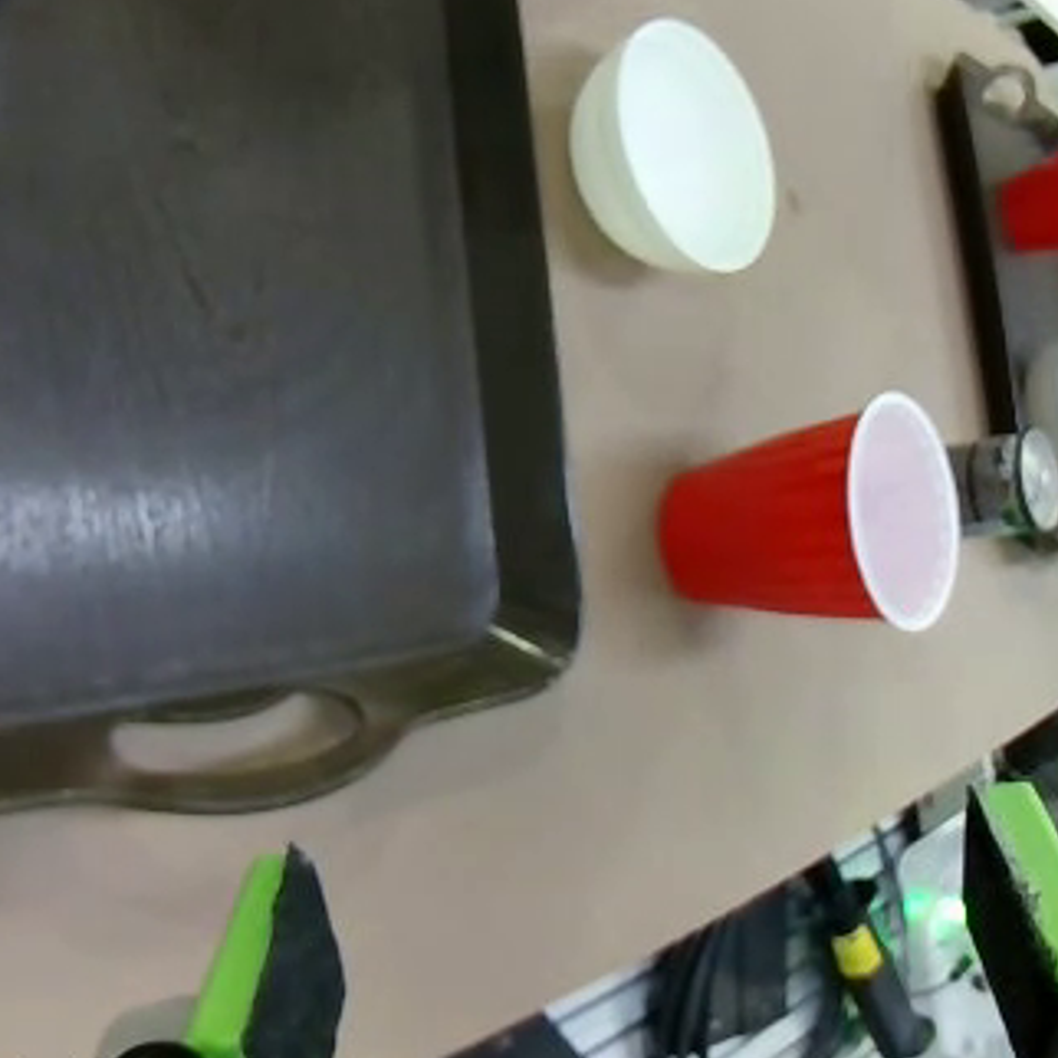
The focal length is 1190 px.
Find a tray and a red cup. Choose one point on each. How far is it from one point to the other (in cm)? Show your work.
Tray: pixel (152, 366), depth ≈ 33.8 cm
Red cup: pixel (832, 517), depth ≈ 45.1 cm
Gap across the image ≈ 23.0 cm
Depth gap = 45.1 − 33.8 = 11.3 cm
Total distance = √(gap across the image² + depth gap²) = √(23.0² + 11.3²) = 25.6 cm
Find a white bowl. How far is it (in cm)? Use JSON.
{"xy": [671, 146], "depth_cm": 49.0}
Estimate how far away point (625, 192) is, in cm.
46.8
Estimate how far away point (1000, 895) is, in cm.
12.1
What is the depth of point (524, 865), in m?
0.424
